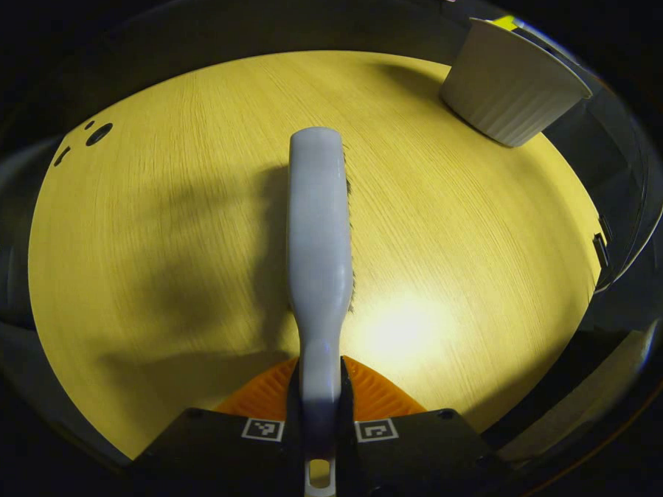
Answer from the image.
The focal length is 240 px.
Question: In terms of depth, which comes first from the camera: the spot at pixel (x=128, y=242) or the spot at pixel (x=153, y=165)? Use a full sentence.
Answer: In the comparison between the spot at pixel (x=128, y=242) and the spot at pixel (x=153, y=165), the closer to the camera is the spot at pixel (x=128, y=242).

Question: From where this photo was taken, how far away is the spot at pixel (x=207, y=159)? Use a full sentence.
Answer: Along the camera's viewing axis, the spot at pixel (x=207, y=159) is 16.9 cm out.

Question: Estimate depth: the spot at pixel (x=397, y=279). Use a full sentence.
Answer: The estimated depth of the spot at pixel (x=397, y=279) from the camera is 16.6 cm.

Question: depth from camera for the spot at pixel (x=491, y=363)
Use a full sentence.
Answer: Measured from the camera, the spot at pixel (x=491, y=363) is 15.8 cm away.

Question: how far away is the spot at pixel (x=452, y=347) from the camera in this shot
Use a full sentence.
Answer: The spot at pixel (x=452, y=347) lies at roughly 15.7 cm from the camera.

